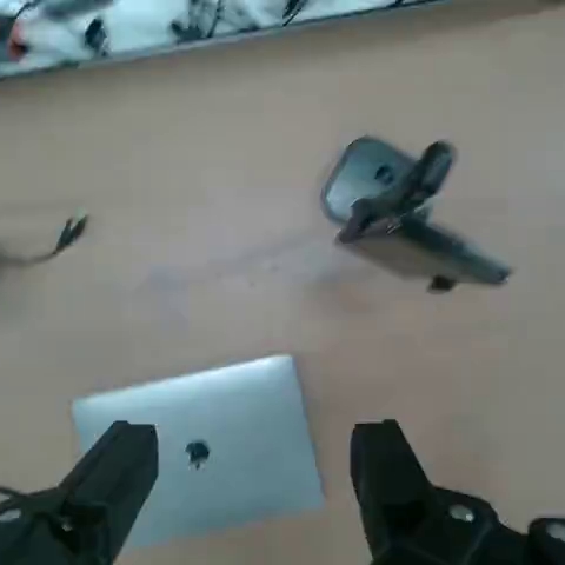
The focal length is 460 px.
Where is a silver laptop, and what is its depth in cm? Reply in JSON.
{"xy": [237, 452], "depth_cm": 61.1}
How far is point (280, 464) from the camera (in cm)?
61.3
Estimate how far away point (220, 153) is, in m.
0.616
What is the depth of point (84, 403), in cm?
60.9
